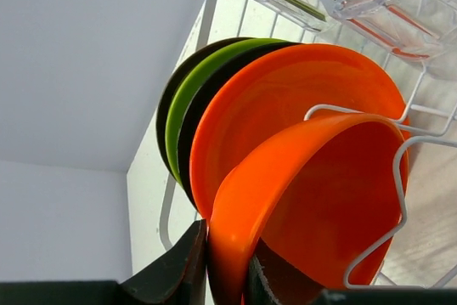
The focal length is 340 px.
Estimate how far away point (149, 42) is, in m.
0.667
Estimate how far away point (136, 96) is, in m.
0.786
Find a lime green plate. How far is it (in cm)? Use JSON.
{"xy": [197, 77], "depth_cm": 23.2}
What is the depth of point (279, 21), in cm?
38.2
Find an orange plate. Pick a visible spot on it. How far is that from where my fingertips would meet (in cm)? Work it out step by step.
Where the fingertips would meet: at (222, 221), depth ≈ 14.9 cm
Orange plate: at (268, 97), depth ≈ 20.4 cm
Forward = object depth - fingertip depth = 20.4 - 14.9 = 5.5 cm
Right of the fingertips ≈ 2.8 cm
Down from the fingertips ≈ -6.9 cm
Straight-line distance = sqrt(forward^2 + right^2 + down^2) = sqrt(5.5^2 + 2.8^2 + (-6.9)^2) = 9.3 cm
